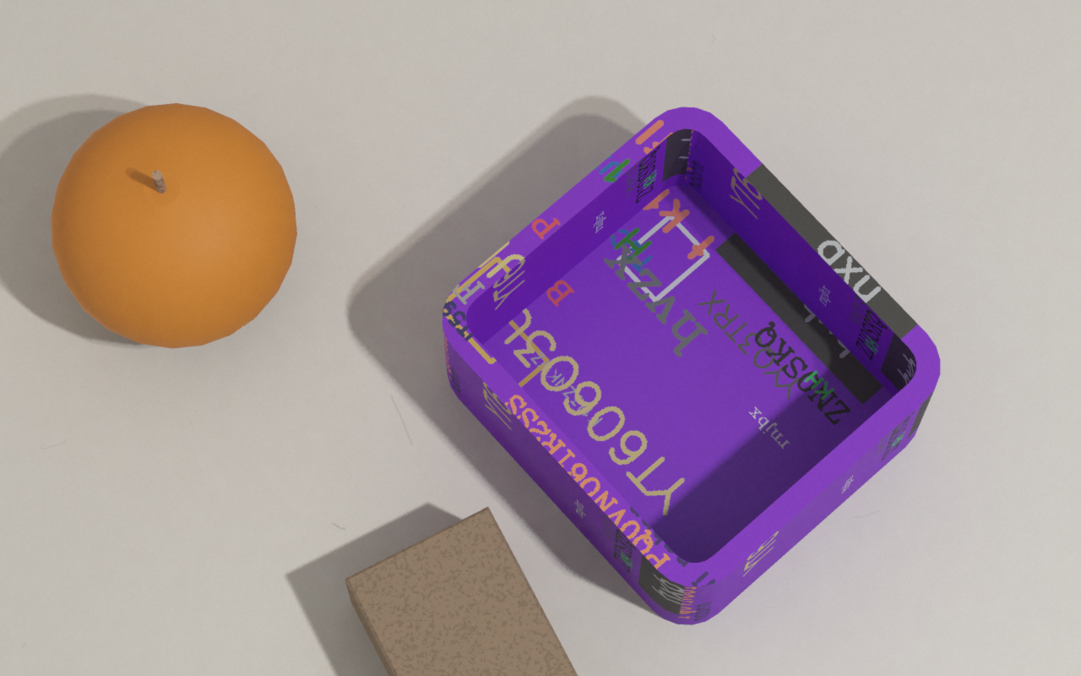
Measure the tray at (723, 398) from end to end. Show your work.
True span ≈ 10.7 cm
Endpoints: (548, 208), (829, 514)
Span in pixels = √((829 - 548)² + (514 - 208)²) = 415 px
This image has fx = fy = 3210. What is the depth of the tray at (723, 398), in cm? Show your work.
Distance = focal length × true span / span in pixels = 3210 × 10.7 / 415 = 82.8 cm
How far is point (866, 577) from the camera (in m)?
0.838
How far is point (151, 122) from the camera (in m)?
0.818
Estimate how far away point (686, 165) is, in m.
0.851
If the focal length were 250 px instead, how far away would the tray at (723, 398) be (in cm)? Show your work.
Distance = focal length × true span / span in pixels = 250 × 10.7 / 415 = 6.4 cm
